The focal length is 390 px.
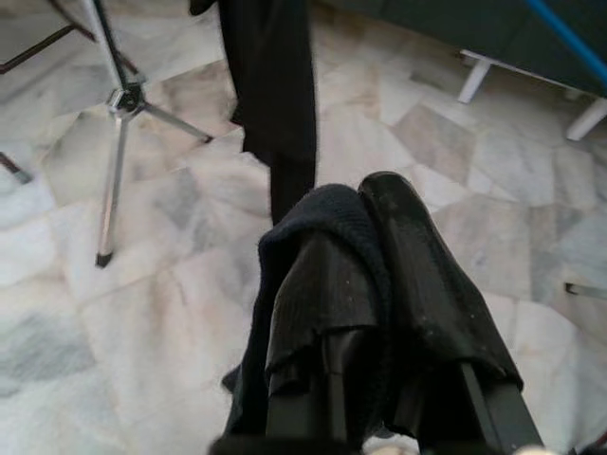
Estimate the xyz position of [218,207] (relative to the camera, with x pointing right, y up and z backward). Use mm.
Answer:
(-220, 41, -993)

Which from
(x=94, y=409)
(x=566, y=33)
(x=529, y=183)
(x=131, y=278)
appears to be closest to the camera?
(x=566, y=33)

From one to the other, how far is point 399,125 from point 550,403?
2.781ft

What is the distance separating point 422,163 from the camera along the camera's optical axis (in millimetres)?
1166

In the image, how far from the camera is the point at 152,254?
0.902 meters

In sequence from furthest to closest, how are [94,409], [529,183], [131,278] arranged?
[529,183] > [131,278] > [94,409]

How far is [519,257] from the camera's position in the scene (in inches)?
40.50

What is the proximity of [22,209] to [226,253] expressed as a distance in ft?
1.645

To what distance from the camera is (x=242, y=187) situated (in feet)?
3.395

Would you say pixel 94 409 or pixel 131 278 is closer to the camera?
pixel 94 409

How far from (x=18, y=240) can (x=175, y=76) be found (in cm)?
66.8

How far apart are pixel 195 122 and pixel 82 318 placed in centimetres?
61.4

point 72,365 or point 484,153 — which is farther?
point 484,153

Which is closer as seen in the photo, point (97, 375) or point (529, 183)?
point (97, 375)

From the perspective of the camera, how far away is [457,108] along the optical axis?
132.8cm

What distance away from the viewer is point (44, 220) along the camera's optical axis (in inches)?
36.00

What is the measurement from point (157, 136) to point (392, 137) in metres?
0.700

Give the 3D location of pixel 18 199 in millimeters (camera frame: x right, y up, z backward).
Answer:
(-695, 57, -935)

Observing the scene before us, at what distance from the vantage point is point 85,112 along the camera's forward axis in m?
1.108

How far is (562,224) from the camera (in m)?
1.109

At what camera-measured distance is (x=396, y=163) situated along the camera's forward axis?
115.3 cm

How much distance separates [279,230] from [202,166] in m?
1.026

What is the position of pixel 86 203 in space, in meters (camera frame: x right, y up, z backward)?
(-0.538, 0.048, -0.951)
